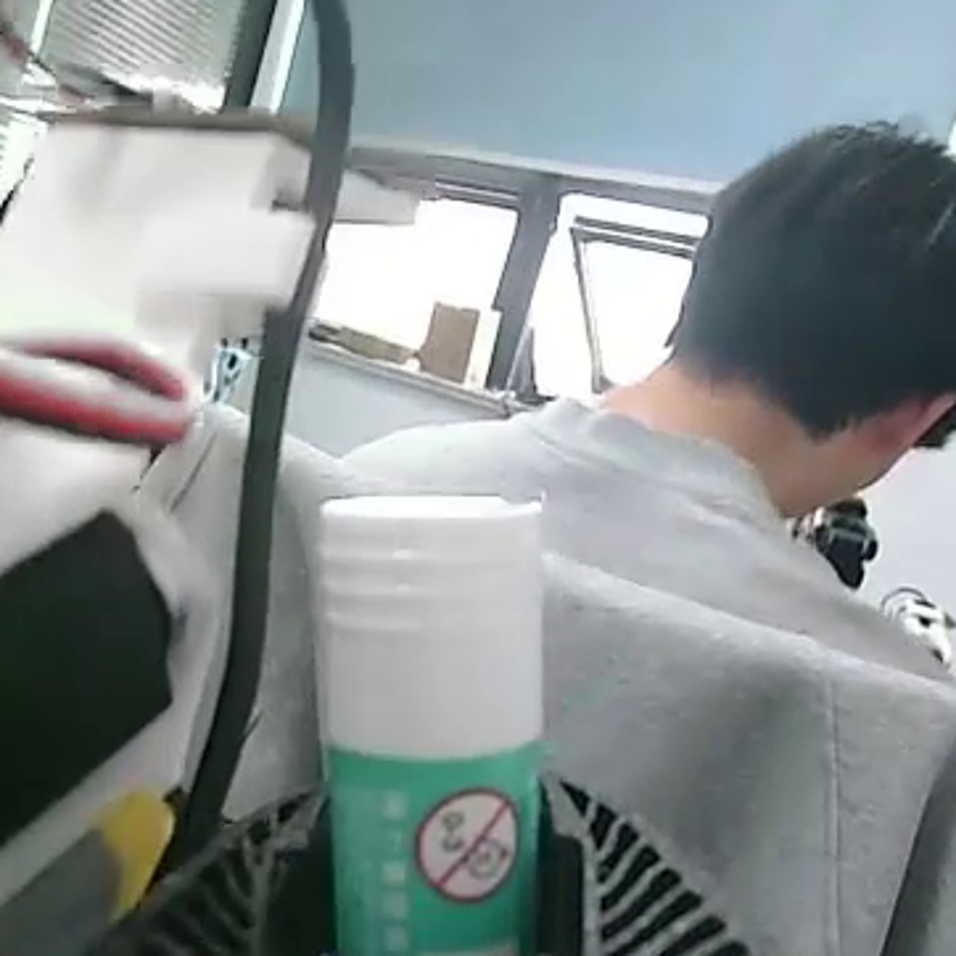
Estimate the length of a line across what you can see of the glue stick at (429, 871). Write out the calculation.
True size ≈ 2.1 cm
Opposite edges: (334, 871), (534, 871)
Size in pixels = 534 − 334 = 200 px
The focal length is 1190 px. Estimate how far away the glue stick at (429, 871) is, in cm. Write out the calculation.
Distance from the camera = focal length × true size / size in pixels = 1190 × 2.1 / 200 = 12.5 cm
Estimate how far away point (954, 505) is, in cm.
151.5
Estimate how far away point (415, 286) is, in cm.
205.4
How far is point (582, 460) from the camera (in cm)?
58.6
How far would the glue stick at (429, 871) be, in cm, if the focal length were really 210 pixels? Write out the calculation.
Distance from the camera = focal length × true size / size in pixels = 210 × 2.1 / 200 = 2.2 cm
